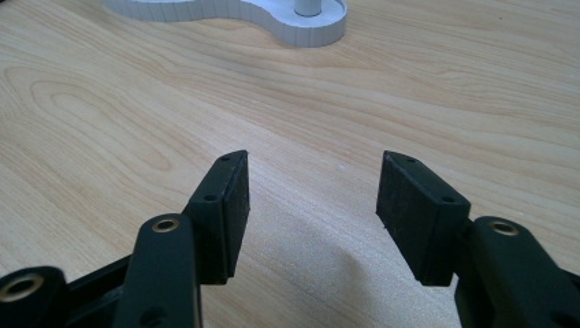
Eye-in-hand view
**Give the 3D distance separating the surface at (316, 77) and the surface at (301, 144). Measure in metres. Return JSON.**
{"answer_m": 0.058}

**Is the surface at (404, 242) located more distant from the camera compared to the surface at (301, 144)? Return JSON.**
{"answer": false}

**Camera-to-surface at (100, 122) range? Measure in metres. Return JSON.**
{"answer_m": 0.169}

